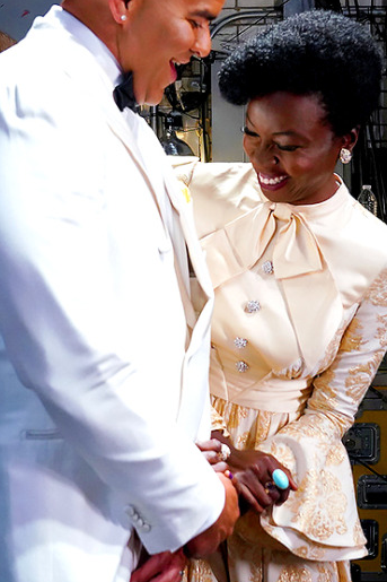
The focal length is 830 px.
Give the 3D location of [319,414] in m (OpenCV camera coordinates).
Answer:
(0.24, 0.23, 1.57)

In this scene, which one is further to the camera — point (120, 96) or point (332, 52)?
point (332, 52)

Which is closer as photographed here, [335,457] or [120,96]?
[120,96]

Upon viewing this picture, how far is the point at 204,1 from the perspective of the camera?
3.56ft

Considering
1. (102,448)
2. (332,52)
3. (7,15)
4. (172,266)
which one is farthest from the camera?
(7,15)

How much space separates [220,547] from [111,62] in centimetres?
89

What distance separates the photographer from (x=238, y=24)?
5.04 metres

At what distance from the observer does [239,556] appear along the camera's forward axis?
1518mm

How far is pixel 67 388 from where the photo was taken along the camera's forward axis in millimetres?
934

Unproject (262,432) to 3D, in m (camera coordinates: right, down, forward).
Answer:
(0.13, 0.26, 1.56)

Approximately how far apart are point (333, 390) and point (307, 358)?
0.10 metres

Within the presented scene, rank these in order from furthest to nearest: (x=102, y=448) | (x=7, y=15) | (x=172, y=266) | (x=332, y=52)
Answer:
(x=7, y=15)
(x=332, y=52)
(x=172, y=266)
(x=102, y=448)

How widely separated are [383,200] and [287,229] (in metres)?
3.47

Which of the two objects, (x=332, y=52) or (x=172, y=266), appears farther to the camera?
(x=332, y=52)

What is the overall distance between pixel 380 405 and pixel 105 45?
1913mm

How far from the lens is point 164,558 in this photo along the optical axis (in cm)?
111

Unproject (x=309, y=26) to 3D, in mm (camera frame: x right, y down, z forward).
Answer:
(215, -487, 1511)

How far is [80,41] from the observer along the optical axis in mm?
1072

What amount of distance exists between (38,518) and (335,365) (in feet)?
2.39

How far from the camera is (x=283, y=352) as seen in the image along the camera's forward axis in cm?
150

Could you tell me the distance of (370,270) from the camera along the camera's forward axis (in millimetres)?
1529

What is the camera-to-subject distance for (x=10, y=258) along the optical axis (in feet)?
2.98

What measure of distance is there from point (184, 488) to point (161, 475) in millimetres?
39
